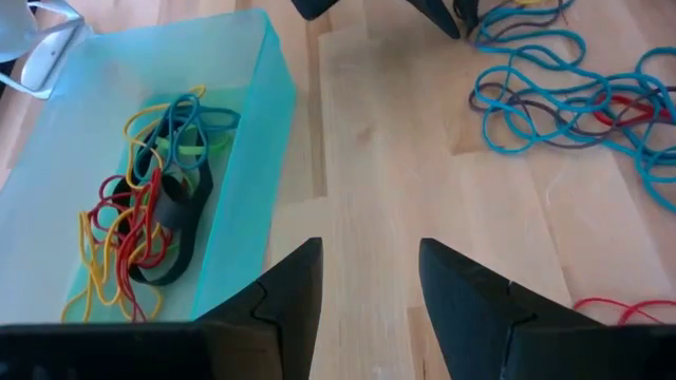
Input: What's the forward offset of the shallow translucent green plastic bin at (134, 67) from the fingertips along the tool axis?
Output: 22.4 cm
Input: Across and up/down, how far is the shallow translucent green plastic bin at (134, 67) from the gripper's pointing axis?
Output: Left: 19.4 cm, up: 5.8 cm
